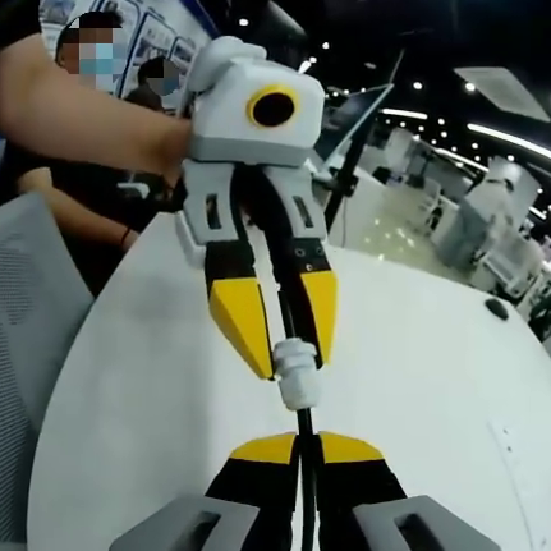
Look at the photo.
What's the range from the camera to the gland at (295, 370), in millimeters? approximately 114 millimeters
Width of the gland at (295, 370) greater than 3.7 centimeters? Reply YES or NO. NO
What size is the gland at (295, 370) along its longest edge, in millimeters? approximately 32 millimeters
